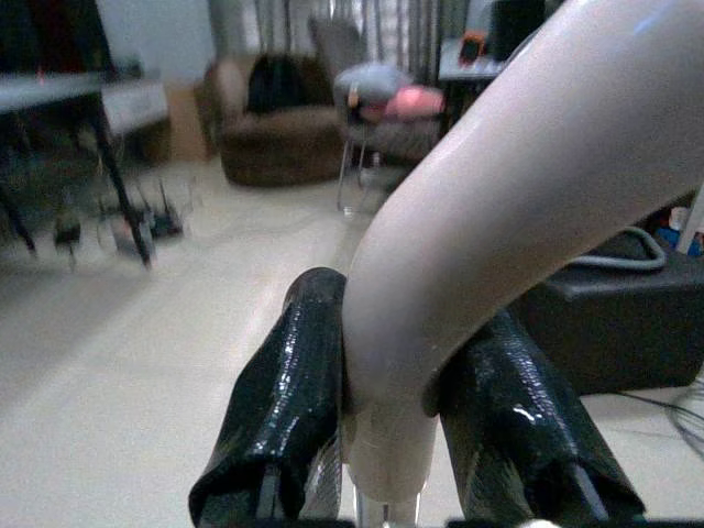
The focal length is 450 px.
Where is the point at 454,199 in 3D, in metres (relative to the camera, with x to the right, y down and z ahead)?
(0.013, -0.008, 0.058)

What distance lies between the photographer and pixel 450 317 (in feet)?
0.20

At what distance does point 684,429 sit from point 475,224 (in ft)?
3.78

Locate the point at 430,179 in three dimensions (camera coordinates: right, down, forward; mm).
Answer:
(11, -11, 60)

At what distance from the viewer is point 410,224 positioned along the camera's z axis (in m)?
0.06

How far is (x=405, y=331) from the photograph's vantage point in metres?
0.06

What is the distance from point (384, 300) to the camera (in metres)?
0.06

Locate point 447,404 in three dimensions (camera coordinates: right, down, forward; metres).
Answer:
(0.016, 0.024, 0.075)

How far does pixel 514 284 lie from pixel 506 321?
11 millimetres

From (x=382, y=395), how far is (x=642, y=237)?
3.783ft

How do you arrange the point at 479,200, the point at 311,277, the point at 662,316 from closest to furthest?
the point at 479,200 < the point at 311,277 < the point at 662,316

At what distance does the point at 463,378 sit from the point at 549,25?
52 millimetres

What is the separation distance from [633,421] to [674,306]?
25.7 centimetres

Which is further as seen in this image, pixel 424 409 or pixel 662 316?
pixel 662 316

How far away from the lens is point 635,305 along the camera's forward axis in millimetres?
896

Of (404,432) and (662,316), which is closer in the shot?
(404,432)

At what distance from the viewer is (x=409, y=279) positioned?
61 millimetres

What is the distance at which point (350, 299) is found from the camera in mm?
70

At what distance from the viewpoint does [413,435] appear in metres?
0.08

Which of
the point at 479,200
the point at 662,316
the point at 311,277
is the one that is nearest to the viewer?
the point at 479,200

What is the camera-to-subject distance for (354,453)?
0.290ft

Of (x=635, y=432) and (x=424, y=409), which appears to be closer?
(x=424, y=409)
